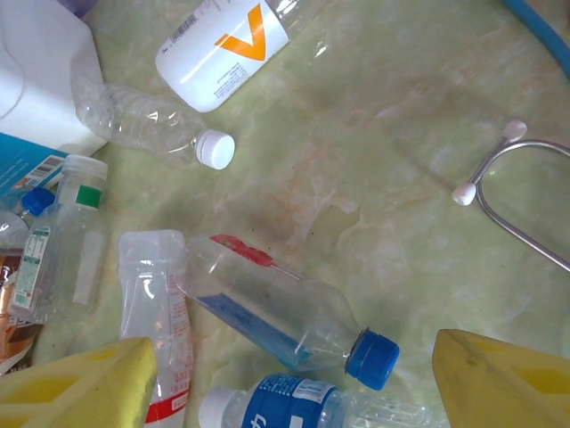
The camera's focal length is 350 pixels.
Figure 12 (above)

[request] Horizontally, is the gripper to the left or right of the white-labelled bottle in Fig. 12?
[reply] right
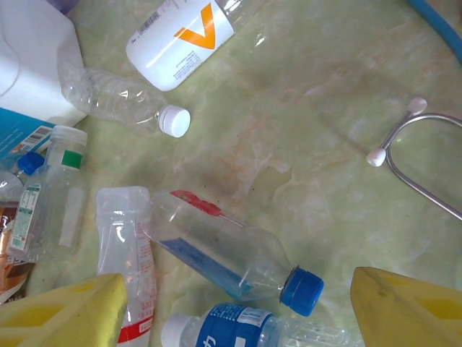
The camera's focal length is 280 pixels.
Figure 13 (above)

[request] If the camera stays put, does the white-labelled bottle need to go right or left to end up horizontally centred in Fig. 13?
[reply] right
